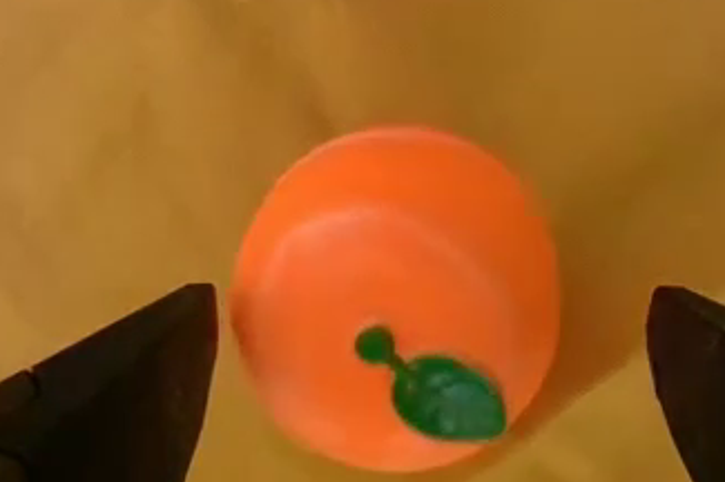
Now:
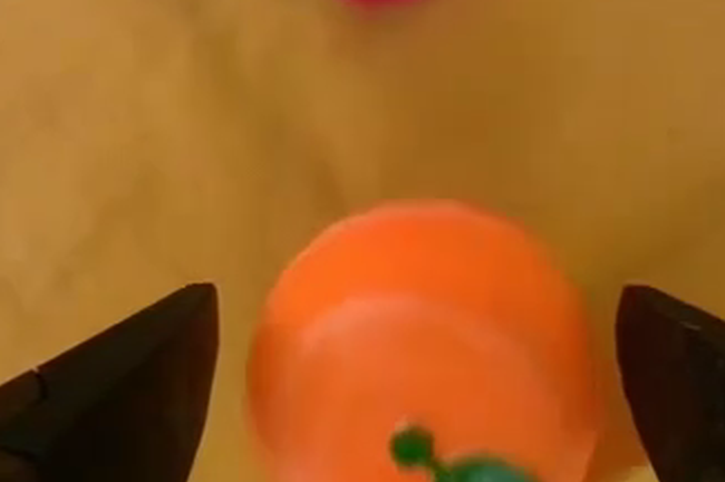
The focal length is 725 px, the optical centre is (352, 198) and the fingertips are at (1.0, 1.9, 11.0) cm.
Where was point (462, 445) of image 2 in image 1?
[422, 345]
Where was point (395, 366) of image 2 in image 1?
[363, 274]
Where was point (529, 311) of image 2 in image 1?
[494, 230]
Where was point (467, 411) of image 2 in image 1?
[426, 315]
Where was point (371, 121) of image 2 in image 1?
[356, 50]
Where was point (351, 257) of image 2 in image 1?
[328, 179]
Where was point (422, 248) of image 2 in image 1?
[395, 171]
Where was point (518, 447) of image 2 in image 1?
[474, 349]
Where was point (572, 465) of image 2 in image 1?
[529, 370]
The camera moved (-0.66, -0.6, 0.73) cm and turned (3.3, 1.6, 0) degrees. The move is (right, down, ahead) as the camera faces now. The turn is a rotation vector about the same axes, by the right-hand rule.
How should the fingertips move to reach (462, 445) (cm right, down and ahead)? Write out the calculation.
Match in image 1: (422, 345)
Lens distortion: small
Corrected for the turn = (422, 345) rotated by (-3.3, -1.6, 0) degrees = (402, 389)
Disparity in x = 402 − 462 = -60 px
Pixels from centre = 402 − 352 = 50 px
Depth = (focal length × move right − pixels from centre × move ahead) ÷ disparity = (725 × (-0.66) − 50 × 0.73) ÷ (-60) = (-478.5 − 36.5) ÷ (-60) = -515 ÷ (-60) = 8.6 cm
Right of the camera = (x − centre x) × depth ÷ focal length = (462 − 352) × 8.6 ÷ 725 = 1.3 cm
Down from the camera = (y − centre y) × depth ÷ focal length = (445 − 198) × 8.6 ÷ 725 = 2.9 cm
Offset = (right, down, depth) − fingertips = (1.3, 2.9, 8.6) − (1.0, 1.9, 11.0) = (0.3, 1.0, -2.4) cm
Would the fingertips close on that exact spot? maybe
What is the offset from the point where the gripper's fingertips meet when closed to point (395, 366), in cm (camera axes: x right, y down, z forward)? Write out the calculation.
Match in image 1: (363, 274)
Lens distortion: small
Corrected for the turn = (363, 274) rotated by (-3.3, -1.6, 0) degrees = (343, 317)
Disparity in x = 343 − 395 = -52 px
Pixels from centre = 343 − 352 = -9 px
Depth = (focal length × move right − pixels from centre × move ahead) ÷ disparity = (725 × (-0.66) − (-9) × 0.73) ÷ (-52) = (-478.5 − (-6.57)) ÷ (-52) = -471.93 ÷ (-52) = 9.1 cm
Right of the camera = (x − centre x) × depth ÷ focal length = (395 − 352) × 9.1 ÷ 725 = 0.5 cm
Down from the camera = (y − centre y) × depth ÷ focal length = (366 − 198) × 9.1 ÷ 725 = 2.1 cm
Offset = (right, down, depth) − fingertips = (0.5, 2.1, 9.1) − (1.0, 1.9, 11.0) = (-0.5, 0.2, -1.9) cm
Would the fingertips close on that exact spot? yes
